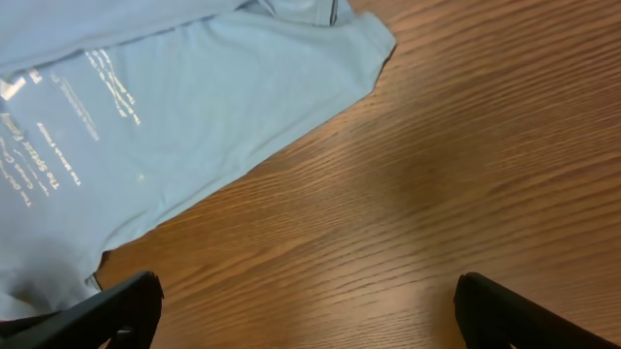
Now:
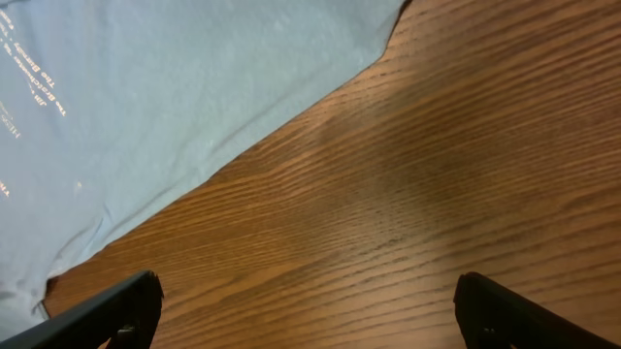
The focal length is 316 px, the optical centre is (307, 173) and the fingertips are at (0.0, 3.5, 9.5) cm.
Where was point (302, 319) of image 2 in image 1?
[310, 283]
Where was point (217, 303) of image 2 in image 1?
[244, 273]
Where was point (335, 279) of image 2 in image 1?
[336, 249]
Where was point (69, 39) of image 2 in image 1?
[152, 71]
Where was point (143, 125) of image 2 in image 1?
[199, 133]
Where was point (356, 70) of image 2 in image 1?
[354, 100]
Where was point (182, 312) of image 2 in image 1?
[214, 282]
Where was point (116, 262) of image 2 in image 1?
[164, 241]
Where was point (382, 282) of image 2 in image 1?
[371, 250]
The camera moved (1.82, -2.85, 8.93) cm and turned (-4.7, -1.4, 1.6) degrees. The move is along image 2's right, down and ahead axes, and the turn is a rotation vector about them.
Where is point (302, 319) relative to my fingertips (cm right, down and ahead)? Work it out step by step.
Same point in image 1: (310, 283)
Lens distortion: small
Corrected for the turn = (310, 283) rotated by (4.7, 1.4, -1.6) degrees = (320, 255)
Parallax in y = 255 − 319 = -64 px
Pixels from centre = 255 − 173 = 82 px
Depth = (focal length × move down − pixels from centre × move ahead) ÷ parallax = (316 × (-2.85) − 82 × 8.93) ÷ (-64) = (-900.6 − 732.26) ÷ (-64) = -1632.86 ÷ (-64) = 25.5 cm
Right of the camera = (x − centre x) × depth ÷ focal length = (302 − 307) × 25.5 ÷ 316 = -0.4 cm
Down from the camera = (y − centre y) × depth ÷ focal length = (319 − 173) × 25.5 ÷ 316 = 11.8 cm
Offset = (right, down, depth) − fingertips = (-0.4, 11.8, 25.5) − (0.0, 3.5, 9.5) = (-0.4, 8.3, 16.0) cm
Between the fingers? no
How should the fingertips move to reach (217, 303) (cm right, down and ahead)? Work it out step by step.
Same point in image 1: (244, 273)
Lens distortion: small
Corrected for the turn = (244, 273) rotated by (4.7, 1.4, -1.6) degrees = (256, 246)
Parallax in y = 246 − 303 = -57 px
Pixels from centre = 246 − 173 = 73 px
Depth = (focal length × move down − pixels from centre × move ahead) ÷ parallax = (316 × (-2.85) − 73 × 8.93) ÷ (-57) = (-900.6 − 651.89) ÷ (-57) = -1552.49 ÷ (-57) = 27.2 cm
Right of the camera ≈ -7.8 cm
Down from the camera ≈ 11.4 cm
Offset = (right, down, depth) − fingertips = (-7.8, 11.4, 27.2) − (0.0, 3.5, 9.5) = (-7.8, 7.9, 17.7) cm
Between the fingers? no
